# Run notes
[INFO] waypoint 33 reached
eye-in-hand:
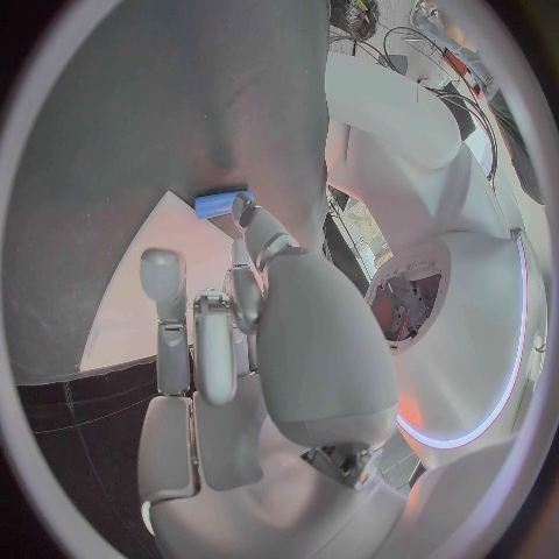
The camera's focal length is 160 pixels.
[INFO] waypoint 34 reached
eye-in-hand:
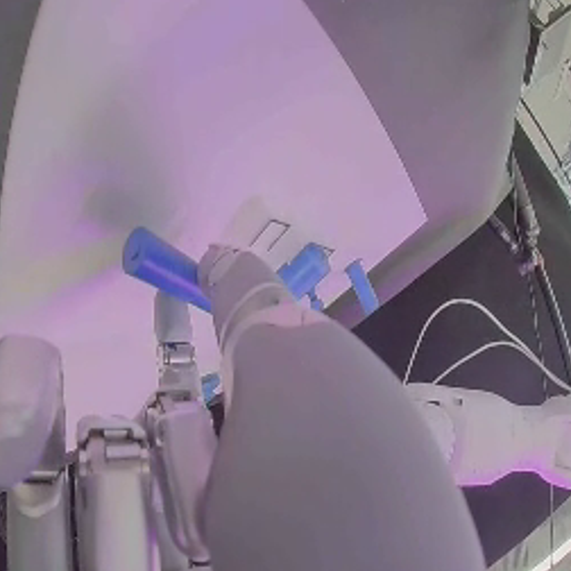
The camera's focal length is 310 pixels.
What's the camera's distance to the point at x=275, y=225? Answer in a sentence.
I'd say 6.5in.
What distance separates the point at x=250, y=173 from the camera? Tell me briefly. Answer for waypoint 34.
About 5.6in from the camera.
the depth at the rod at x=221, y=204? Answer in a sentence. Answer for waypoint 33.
That's 4.7in.
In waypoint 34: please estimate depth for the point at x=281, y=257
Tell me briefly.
Close to 7.5in.
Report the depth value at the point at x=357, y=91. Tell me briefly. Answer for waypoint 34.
5.5in from the camera.
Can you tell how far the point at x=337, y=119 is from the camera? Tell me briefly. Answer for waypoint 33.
6.5in or so.
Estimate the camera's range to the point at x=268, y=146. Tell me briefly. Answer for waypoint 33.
4.4in.
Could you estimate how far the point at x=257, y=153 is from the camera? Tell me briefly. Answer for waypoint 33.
Estimated at 4.4in.
